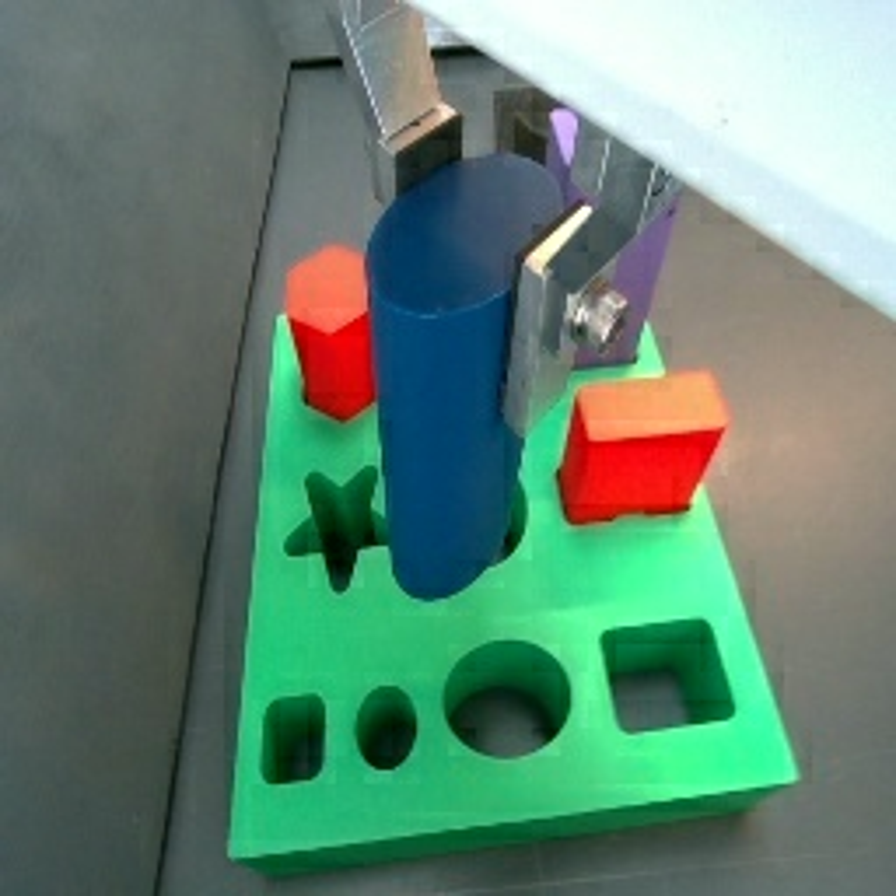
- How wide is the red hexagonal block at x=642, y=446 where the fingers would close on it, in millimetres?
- 66 mm
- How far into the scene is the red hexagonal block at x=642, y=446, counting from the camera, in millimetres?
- 239 mm
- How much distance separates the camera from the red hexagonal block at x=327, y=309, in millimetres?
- 274 mm
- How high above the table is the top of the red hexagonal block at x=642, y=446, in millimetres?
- 103 mm
